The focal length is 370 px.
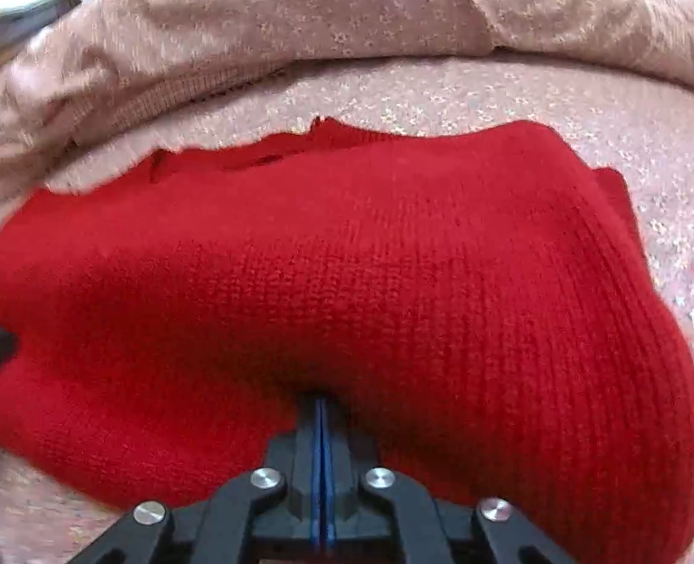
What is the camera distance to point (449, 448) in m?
0.085

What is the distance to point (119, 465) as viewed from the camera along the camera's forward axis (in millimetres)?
99

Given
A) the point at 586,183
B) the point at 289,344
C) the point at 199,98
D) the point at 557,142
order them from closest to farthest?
the point at 289,344 < the point at 586,183 < the point at 557,142 < the point at 199,98

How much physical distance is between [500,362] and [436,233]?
0.045m

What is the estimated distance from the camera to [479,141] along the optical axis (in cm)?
17.1

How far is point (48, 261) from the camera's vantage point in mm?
138

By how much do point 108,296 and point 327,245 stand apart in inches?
3.30

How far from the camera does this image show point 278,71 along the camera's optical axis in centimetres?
35.5

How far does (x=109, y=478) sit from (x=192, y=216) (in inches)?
4.28

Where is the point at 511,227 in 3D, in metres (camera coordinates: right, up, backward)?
(0.055, 0.019, -0.114)

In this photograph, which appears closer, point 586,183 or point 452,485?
point 452,485

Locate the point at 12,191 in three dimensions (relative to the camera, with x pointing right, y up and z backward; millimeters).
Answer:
(-487, 149, -370)

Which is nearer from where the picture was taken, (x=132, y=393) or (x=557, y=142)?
(x=132, y=393)

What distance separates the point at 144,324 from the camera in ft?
0.373

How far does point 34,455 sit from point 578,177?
25.6cm

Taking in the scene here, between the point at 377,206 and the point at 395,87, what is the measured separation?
21.5 cm

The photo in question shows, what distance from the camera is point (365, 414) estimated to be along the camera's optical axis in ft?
0.314

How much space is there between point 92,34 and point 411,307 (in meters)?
0.441

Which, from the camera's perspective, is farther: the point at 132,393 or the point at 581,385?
the point at 132,393

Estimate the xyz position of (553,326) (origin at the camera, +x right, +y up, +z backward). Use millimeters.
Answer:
(56, -11, -88)

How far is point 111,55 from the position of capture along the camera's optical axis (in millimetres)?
275

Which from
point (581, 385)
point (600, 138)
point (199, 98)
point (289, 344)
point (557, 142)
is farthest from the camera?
point (199, 98)

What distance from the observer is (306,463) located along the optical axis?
0.079 metres
